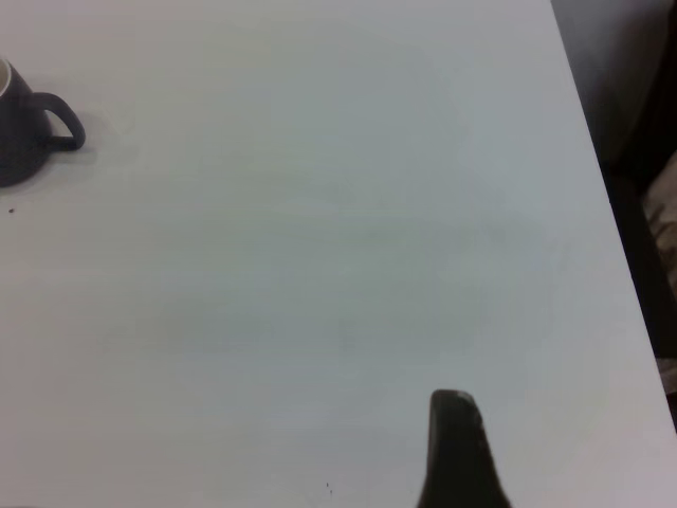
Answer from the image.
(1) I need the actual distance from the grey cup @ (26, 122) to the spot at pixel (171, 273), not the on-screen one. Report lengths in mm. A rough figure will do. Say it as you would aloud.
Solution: one hundred sixty-seven millimetres
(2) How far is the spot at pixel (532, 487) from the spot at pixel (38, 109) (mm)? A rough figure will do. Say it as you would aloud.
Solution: four hundred seventy-seven millimetres
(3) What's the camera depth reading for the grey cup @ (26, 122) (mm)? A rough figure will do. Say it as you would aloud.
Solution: five hundred twenty millimetres
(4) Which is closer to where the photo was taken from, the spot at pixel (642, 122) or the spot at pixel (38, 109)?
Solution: the spot at pixel (38, 109)
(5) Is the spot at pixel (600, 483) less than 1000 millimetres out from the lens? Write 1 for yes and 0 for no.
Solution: 1
